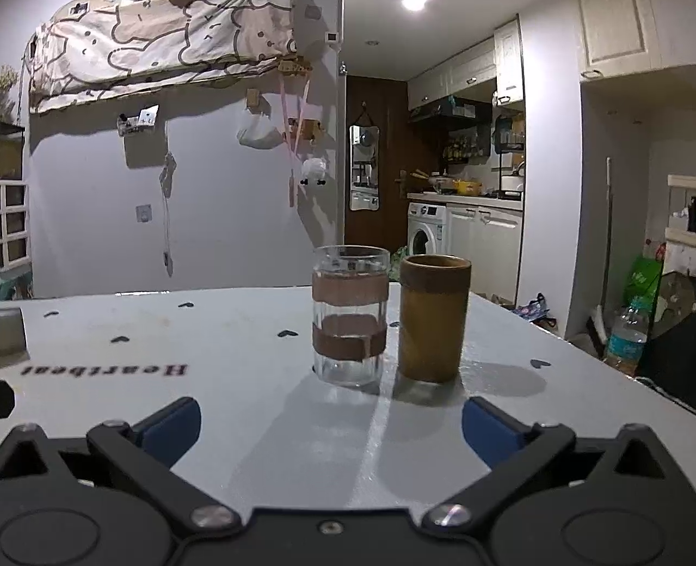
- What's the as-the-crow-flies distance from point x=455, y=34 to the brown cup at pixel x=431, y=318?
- The distance is about 96.8 inches.
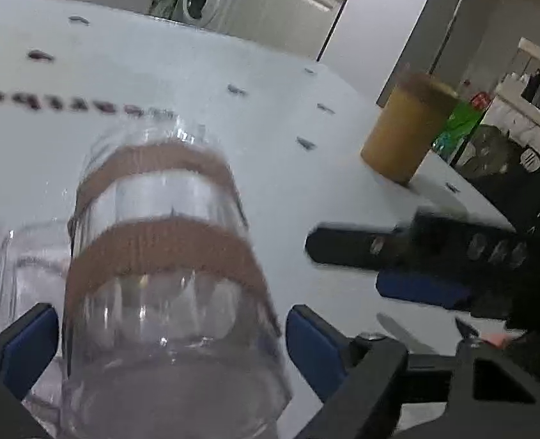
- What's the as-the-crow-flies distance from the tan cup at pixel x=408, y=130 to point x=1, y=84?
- The distance is about 16.0 inches.
